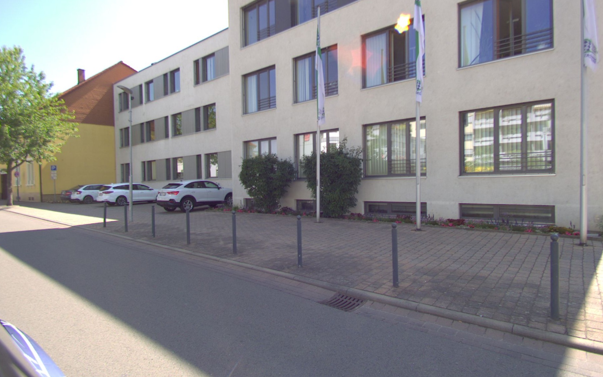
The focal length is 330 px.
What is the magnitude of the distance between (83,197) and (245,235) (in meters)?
21.0

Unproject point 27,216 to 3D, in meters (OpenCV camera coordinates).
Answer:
(-14.31, 1.43, 17.05)

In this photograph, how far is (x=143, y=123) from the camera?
2829 centimetres

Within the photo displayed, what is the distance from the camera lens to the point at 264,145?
16303mm

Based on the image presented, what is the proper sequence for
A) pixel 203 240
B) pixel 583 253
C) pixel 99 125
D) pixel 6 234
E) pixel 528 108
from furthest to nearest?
pixel 99 125 → pixel 6 234 → pixel 528 108 → pixel 203 240 → pixel 583 253

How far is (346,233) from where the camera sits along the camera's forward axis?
913 cm

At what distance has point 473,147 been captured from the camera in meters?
10.5

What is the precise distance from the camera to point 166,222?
1304 cm

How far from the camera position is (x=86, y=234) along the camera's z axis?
10.8m

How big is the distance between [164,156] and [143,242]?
760 inches

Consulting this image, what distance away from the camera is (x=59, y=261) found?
6.68m

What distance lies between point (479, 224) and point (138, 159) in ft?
91.3

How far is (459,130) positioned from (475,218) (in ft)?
8.70

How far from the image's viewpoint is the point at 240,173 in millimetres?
13992

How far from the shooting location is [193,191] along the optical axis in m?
16.4

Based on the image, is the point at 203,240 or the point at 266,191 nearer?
the point at 203,240

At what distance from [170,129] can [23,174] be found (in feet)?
57.8

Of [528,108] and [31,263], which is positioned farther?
[528,108]

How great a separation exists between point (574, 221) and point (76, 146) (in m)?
34.8

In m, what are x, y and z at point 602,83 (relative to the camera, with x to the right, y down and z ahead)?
(7.40, -2.52, 8.25)

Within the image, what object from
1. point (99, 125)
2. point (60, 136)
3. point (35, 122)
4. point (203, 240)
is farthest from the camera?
point (99, 125)

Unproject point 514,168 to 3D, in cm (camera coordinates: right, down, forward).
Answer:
(619, -57, 974)
